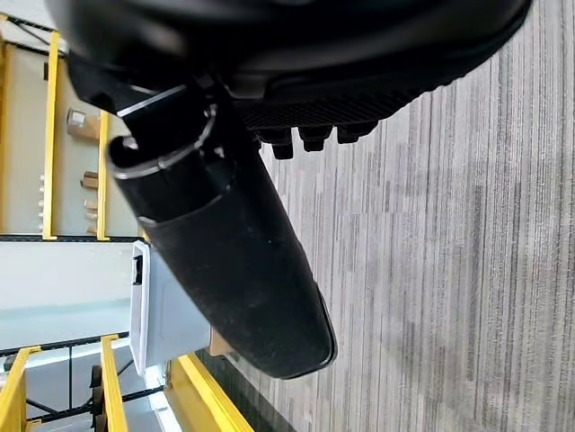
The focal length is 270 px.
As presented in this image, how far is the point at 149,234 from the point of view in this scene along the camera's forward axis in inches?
2.38

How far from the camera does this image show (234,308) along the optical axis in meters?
0.071

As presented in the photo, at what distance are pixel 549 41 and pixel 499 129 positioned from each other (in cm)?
16.0

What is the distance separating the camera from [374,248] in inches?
30.00

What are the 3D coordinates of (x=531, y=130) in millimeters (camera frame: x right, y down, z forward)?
(452, -173, 488)

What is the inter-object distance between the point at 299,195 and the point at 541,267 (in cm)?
74.5

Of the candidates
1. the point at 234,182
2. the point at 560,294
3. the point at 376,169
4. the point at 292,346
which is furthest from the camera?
the point at 376,169

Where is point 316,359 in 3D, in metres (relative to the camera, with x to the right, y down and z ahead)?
(0.010, 0.045, 0.089)

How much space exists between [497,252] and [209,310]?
2.059 ft

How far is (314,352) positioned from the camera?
87mm

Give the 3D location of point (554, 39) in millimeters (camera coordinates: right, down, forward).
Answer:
(478, -327, 458)

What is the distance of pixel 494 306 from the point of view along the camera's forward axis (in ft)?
1.717

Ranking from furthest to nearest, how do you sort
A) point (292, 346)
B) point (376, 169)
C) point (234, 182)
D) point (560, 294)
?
point (376, 169), point (560, 294), point (292, 346), point (234, 182)

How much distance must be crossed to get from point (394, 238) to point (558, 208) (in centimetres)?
31.8

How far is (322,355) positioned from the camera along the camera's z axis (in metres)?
0.090

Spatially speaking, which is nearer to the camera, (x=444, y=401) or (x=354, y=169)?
(x=444, y=401)

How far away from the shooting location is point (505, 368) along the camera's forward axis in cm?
50.1

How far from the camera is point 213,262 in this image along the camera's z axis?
0.209ft

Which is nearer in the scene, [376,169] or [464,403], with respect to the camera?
[464,403]

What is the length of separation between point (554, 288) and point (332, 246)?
1.771 feet

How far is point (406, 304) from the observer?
674 millimetres

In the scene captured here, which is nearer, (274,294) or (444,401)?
(274,294)

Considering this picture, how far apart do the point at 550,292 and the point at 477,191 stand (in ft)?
0.717
